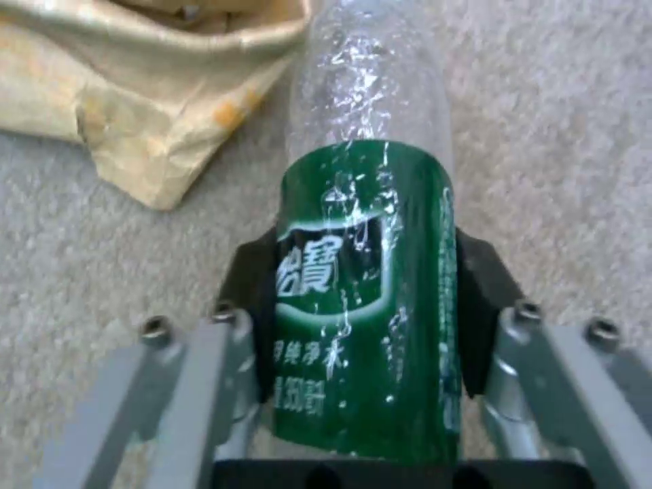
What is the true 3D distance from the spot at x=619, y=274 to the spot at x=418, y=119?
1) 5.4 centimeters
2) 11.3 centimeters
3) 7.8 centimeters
2

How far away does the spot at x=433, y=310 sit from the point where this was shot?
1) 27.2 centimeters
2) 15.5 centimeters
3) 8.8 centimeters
3

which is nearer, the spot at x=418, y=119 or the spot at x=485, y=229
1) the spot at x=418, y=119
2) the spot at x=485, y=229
1

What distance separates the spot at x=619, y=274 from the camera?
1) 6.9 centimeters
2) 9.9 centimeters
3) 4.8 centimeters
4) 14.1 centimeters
4

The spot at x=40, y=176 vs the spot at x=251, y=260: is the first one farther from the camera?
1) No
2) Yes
2

